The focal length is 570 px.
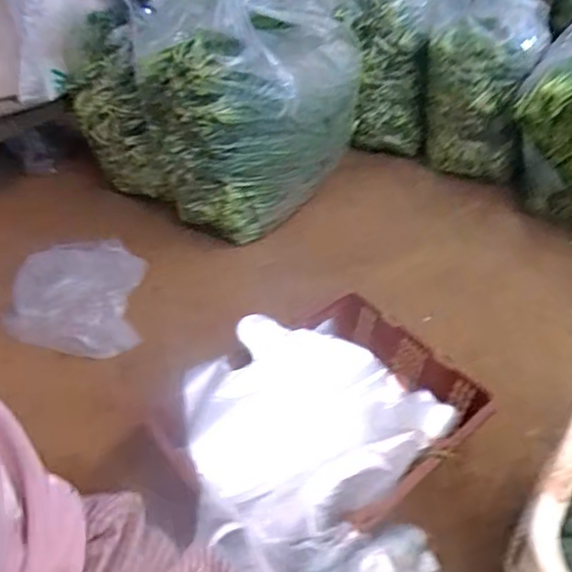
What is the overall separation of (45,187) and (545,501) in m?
1.414

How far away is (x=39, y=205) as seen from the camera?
58.43 inches

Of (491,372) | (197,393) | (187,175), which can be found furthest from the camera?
(187,175)

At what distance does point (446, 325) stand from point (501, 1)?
1.036m

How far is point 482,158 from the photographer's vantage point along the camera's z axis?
4.943ft

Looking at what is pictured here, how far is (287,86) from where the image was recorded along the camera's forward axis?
1233mm

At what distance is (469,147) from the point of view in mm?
1505

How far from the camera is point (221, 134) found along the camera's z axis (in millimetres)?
1142

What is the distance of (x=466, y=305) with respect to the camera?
124.2 cm

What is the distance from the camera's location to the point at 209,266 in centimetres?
129.9

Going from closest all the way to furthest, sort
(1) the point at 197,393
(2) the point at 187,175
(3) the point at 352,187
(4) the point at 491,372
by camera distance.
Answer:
(1) the point at 197,393
(4) the point at 491,372
(2) the point at 187,175
(3) the point at 352,187

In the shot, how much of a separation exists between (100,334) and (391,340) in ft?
1.801

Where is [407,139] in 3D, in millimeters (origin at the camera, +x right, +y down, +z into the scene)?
(347, -418, 1592)

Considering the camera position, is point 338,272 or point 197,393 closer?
point 197,393

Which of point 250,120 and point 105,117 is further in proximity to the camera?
point 105,117

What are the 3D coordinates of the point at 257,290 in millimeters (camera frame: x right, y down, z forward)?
(-65, 9, 1291)

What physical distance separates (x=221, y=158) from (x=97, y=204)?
1.527 ft

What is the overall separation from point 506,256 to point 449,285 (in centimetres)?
17.7

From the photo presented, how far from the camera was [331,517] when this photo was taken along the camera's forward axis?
0.818 m

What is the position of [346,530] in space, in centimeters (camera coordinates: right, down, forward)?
(7.7, 31.0, 74.6)

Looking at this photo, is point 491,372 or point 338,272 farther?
point 338,272

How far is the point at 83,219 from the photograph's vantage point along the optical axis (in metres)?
1.447

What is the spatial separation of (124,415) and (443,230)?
853mm
